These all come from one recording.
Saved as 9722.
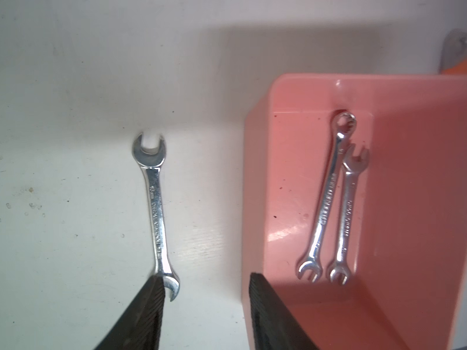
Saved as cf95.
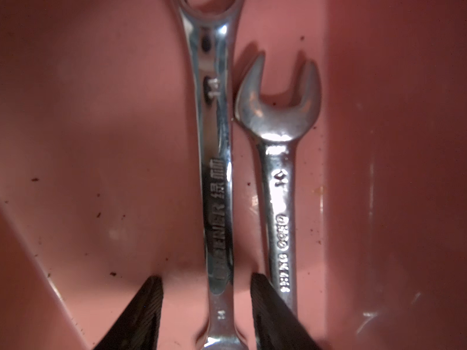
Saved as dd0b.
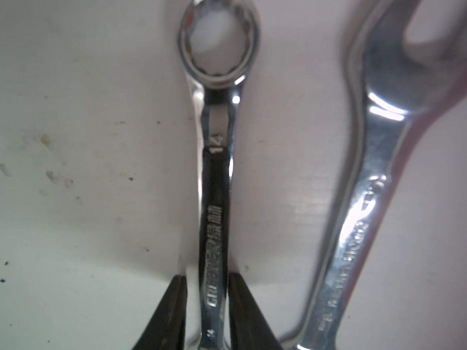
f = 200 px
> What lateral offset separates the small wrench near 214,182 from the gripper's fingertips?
0.2 cm to the right.
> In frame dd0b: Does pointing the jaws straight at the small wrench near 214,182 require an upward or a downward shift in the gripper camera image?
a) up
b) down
a)
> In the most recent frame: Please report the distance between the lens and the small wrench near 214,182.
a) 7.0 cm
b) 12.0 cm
a)
